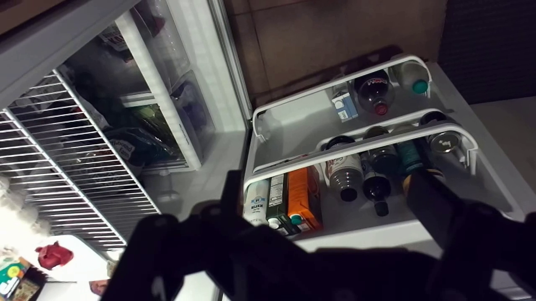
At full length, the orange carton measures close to 16.9 cm.
